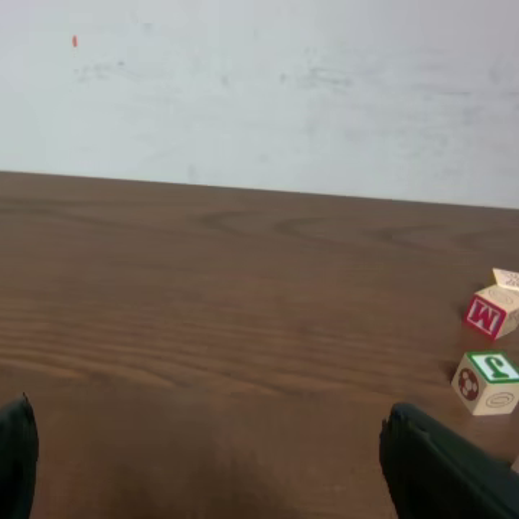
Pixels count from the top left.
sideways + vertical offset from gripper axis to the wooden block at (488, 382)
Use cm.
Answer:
17.6 centimetres right / 12.7 centimetres down
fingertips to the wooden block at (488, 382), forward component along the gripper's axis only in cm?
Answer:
around 16.0 centimetres
